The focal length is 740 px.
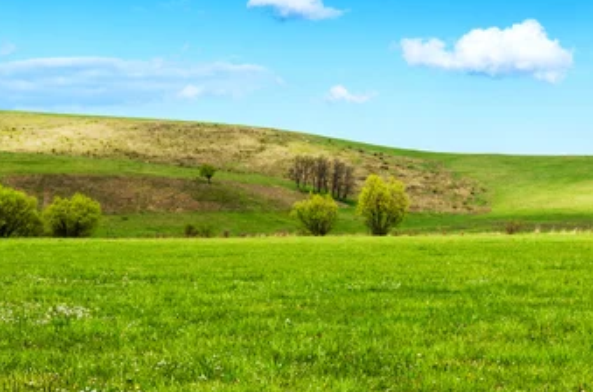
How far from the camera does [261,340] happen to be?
1548 cm

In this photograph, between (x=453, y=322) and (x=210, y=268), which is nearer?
(x=453, y=322)

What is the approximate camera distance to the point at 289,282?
26081 millimetres

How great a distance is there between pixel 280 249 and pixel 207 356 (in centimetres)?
3282

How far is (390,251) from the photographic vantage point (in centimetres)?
4298

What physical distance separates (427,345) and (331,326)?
2.84 m

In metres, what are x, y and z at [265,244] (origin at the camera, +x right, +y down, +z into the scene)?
(-2.22, 3.55, 54.93)

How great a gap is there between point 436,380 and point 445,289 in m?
11.6

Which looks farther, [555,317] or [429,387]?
[555,317]

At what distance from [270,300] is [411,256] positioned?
17630mm

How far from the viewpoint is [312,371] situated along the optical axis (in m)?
12.8

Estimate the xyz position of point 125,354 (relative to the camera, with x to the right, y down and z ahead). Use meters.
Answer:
(-3.20, 2.99, 14.51)

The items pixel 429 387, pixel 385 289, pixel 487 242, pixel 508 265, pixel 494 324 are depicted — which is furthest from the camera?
pixel 487 242

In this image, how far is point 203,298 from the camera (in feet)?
72.0

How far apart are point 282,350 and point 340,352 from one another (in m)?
1.10

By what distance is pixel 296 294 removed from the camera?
74.2 feet

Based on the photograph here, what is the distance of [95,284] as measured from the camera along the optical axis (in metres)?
27.0

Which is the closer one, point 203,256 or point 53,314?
point 53,314

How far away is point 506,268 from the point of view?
29.3 meters

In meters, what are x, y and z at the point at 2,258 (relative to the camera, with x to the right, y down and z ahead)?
(-15.22, 3.25, 40.91)

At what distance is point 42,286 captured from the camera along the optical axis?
2603cm

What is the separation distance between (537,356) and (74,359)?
27.6ft

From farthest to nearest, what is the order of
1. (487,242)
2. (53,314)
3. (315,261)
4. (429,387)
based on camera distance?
(487,242)
(315,261)
(53,314)
(429,387)
